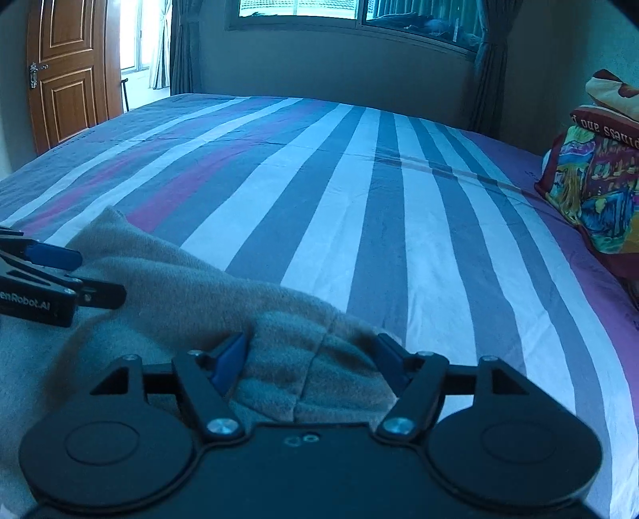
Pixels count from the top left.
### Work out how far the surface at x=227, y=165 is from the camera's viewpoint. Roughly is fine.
I'd estimate 40 centimeters.

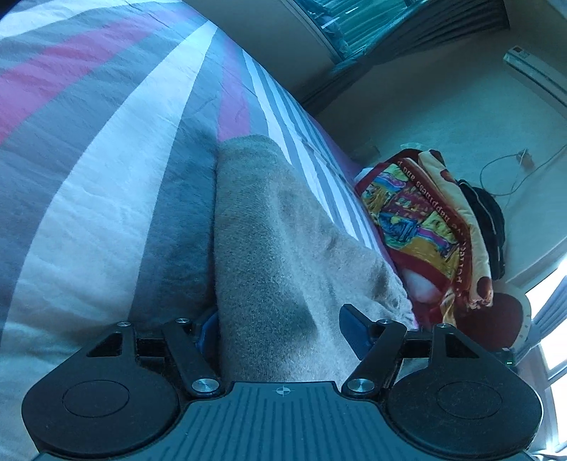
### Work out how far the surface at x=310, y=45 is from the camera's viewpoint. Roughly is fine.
I'd estimate 137 centimeters.

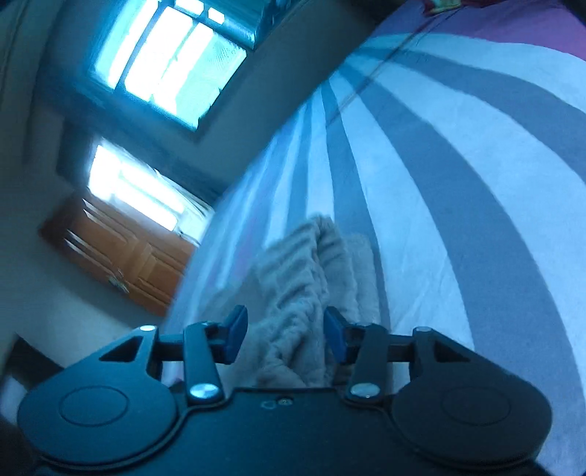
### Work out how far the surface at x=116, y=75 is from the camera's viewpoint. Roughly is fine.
I'd estimate 153 centimeters.

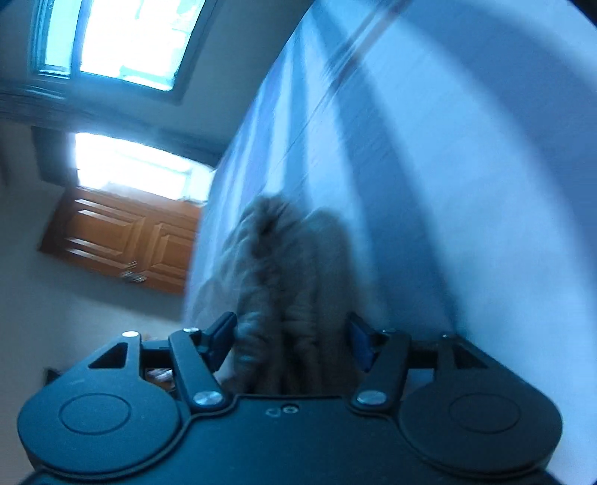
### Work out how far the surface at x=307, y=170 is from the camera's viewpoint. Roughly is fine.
I'd estimate 28 centimeters.

